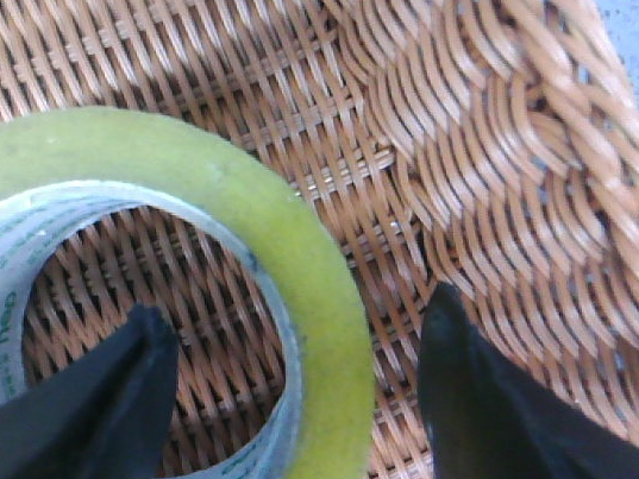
Depth reading at the spot at pixel 204,366 (millimeters)? Leave out the unit. -> 171
Depth reading at the spot at pixel 591,188 (millimeters)? Leave out the unit. -> 117
Depth reading at the spot at pixel 533,51 (millimeters)? Leave out the unit. -> 115
Depth reading at the spot at pixel 54,420 (millimeters)? Leave out the unit. -> 75
Depth reading at the spot at pixel 18,439 (millimeters)? Leave out the unit. -> 70
Depth reading at the spot at pixel 327,302 (millimeters)? Leave out the unit. -> 117
Could you estimate how far the spot at pixel 481,92 is from the camera (millimeters)? Leave out the unit. -> 131
